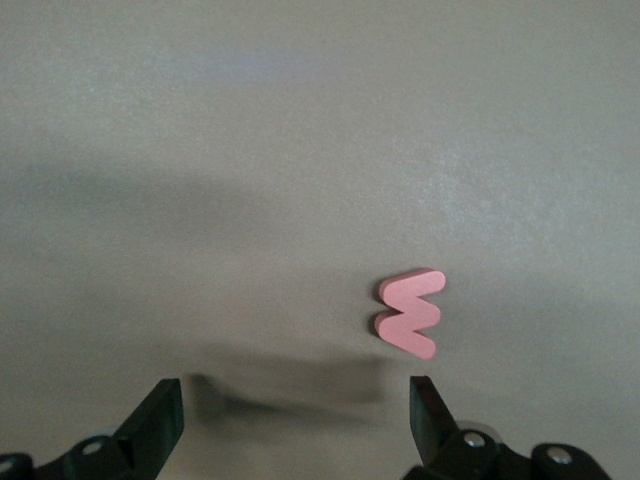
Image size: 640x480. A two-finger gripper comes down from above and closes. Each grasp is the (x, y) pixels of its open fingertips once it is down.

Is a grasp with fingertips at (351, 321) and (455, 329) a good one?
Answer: Yes

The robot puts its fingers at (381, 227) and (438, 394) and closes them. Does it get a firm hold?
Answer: Yes

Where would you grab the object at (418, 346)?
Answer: [[349, 308], [460, 311]]

